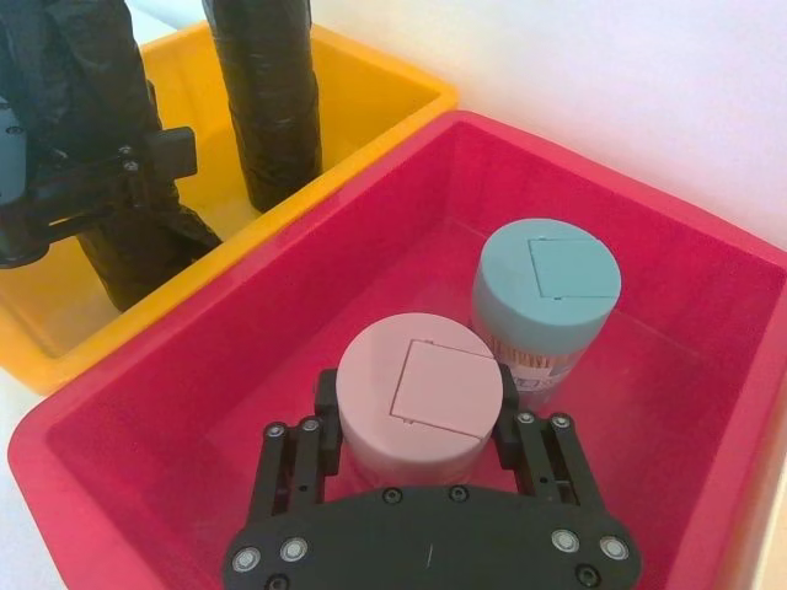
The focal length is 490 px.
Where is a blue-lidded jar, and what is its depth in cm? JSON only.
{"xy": [547, 277], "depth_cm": 16.3}
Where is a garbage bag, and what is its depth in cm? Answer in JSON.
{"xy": [261, 36], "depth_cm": 19.8}
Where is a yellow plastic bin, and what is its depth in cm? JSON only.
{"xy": [62, 325], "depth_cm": 25.2}
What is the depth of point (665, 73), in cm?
21.7
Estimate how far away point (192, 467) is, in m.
0.206
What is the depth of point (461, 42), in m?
0.268
